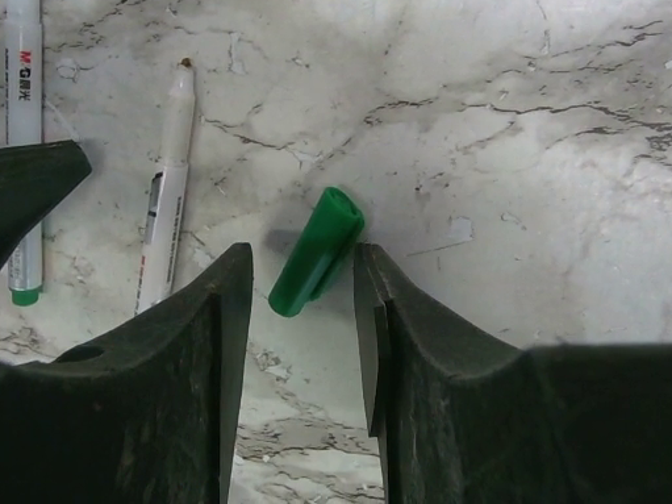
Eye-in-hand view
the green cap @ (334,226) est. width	0.014 m
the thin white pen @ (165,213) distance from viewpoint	0.158 m
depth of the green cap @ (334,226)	0.143 m
